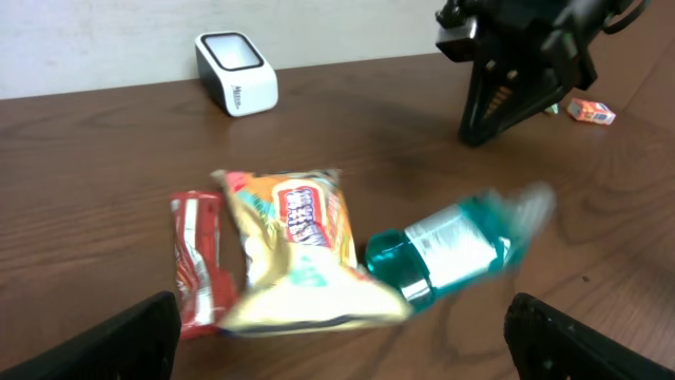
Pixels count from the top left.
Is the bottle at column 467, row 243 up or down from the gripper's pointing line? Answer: You'd move down.
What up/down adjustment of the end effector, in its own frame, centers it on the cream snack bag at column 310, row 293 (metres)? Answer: Shift 0.097 metres down.
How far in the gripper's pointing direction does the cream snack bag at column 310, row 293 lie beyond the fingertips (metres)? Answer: Estimated 0.111 metres.
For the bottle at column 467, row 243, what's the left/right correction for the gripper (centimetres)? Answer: About 10.6 centimetres right.
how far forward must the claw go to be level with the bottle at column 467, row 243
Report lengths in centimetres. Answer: Close to 16.3 centimetres.
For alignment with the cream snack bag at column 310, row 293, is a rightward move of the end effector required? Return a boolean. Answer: False
